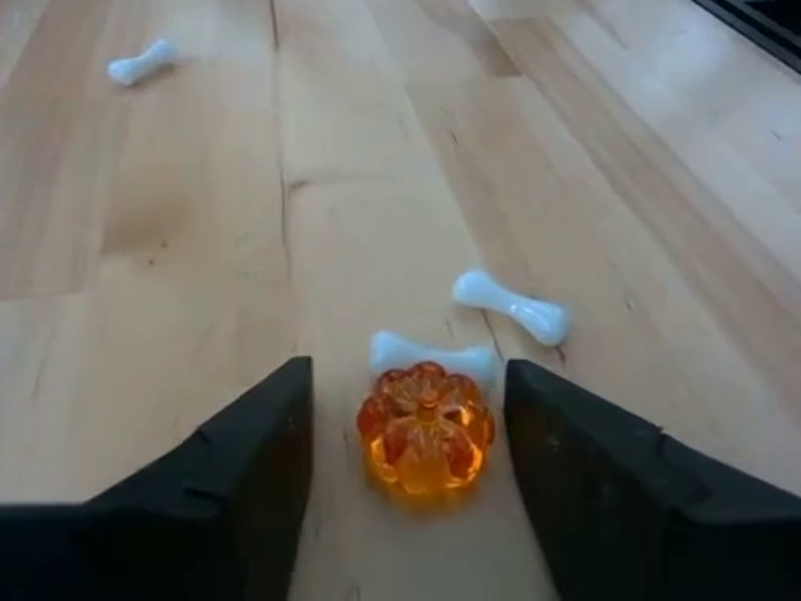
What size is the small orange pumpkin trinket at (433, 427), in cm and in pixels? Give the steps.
True size ≈ 2.2 cm
Edge pixels: (364, 445), (489, 413)
Size in the image = √((489 - 364)² + (445 - 413)²) = 129 px
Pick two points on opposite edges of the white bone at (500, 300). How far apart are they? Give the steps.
True size ≈ 2.5 cm
Edge pixels: (458, 280), (566, 331)
Size in the image = √((566 - 458)² + (331 - 280)²) = 119 px
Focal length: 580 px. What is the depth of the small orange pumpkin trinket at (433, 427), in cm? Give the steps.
Depth = focal length · true size / size in the image = 580 · 2.2 / 129 = 9.9 cm
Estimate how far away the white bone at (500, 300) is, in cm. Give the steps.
Depth = focal length · true size / size in the image = 580 · 2.5 / 119 = 12.2 cm
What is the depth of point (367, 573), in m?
0.090
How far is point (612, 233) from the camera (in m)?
0.144
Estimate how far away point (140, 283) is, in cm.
13.2
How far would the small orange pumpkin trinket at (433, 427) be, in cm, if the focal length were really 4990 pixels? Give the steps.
Depth = focal length · true size / size in the image = 4990 · 2.2 / 129 = 85.1 cm
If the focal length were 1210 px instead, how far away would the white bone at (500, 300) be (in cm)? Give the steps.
Depth = focal length · true size / size in the image = 1210 · 2.5 / 119 = 25.4 cm
